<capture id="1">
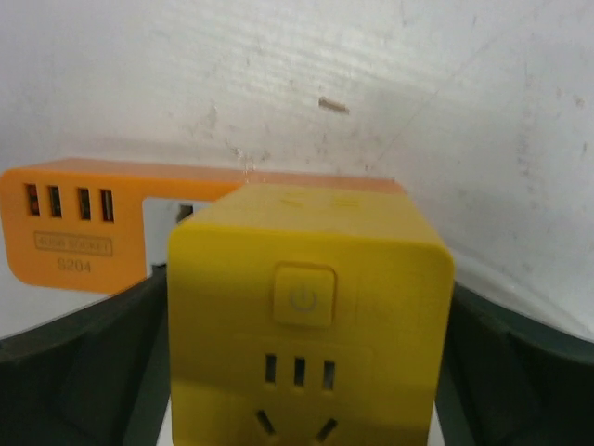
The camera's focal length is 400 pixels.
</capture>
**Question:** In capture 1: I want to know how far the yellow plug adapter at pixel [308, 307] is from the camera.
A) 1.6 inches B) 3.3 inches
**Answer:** B)

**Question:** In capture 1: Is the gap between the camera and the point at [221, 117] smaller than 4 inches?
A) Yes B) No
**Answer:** B)

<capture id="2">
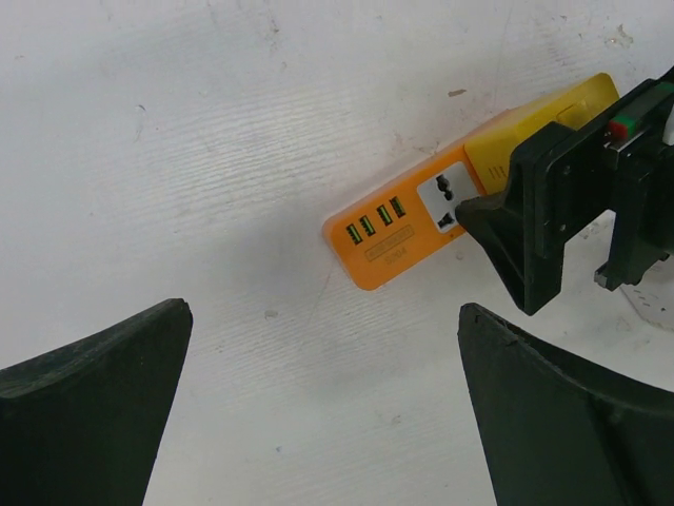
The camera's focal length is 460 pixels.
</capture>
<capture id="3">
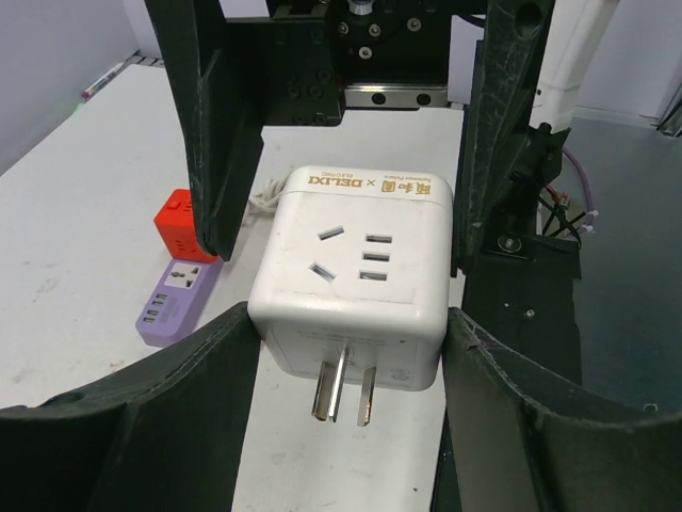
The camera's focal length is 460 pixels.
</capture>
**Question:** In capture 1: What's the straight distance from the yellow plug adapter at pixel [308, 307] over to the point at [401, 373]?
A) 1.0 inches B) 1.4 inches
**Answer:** A)

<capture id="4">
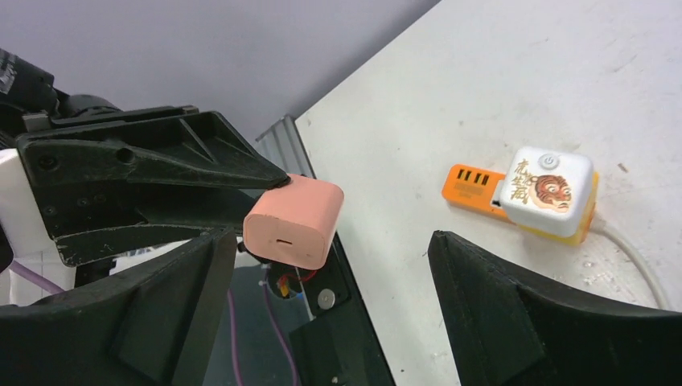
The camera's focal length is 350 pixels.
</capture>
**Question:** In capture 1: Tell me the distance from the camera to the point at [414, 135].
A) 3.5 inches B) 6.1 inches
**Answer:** B)

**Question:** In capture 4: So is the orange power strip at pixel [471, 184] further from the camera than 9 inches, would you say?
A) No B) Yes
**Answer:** B)

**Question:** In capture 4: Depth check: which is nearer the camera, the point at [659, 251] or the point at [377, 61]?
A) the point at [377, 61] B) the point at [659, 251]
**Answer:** B)

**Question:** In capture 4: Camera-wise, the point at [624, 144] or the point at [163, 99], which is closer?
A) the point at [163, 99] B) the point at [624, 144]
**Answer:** B)

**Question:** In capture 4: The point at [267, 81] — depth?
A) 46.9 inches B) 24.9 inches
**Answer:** B)

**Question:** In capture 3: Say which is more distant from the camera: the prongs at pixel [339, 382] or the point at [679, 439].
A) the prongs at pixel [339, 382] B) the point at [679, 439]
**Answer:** A)

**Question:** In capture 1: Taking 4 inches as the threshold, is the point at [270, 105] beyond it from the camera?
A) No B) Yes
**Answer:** B)

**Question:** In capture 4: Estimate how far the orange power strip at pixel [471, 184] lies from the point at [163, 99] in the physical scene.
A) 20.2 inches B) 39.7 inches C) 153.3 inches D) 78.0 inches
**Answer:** A)

